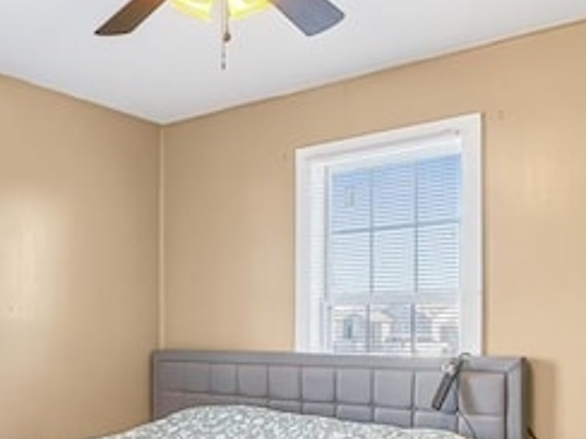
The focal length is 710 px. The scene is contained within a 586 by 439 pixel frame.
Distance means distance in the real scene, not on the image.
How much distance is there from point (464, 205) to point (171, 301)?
5.90ft

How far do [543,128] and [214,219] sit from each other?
175 cm

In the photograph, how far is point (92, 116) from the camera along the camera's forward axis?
12.8 feet

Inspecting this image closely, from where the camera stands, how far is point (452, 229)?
3.39 m

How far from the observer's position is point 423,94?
349 centimetres

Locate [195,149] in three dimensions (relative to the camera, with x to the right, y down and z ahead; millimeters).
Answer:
(-592, -398, 4217)

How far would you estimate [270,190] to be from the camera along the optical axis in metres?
3.88

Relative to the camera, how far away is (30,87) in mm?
3568

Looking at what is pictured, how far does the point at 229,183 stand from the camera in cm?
404

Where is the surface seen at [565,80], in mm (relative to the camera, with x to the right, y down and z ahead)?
(1079, -541, 3182)

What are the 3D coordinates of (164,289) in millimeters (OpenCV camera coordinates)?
(-795, 429, 4235)

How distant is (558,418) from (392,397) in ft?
2.20

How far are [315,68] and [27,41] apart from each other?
4.40 ft

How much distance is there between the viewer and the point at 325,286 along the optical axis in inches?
145

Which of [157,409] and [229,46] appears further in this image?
[157,409]

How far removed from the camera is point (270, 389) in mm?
3585

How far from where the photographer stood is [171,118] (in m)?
4.28

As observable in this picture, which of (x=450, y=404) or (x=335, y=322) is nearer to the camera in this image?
(x=450, y=404)

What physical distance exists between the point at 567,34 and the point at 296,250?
4.95 feet

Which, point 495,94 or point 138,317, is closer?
point 495,94

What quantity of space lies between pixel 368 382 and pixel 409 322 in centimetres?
35
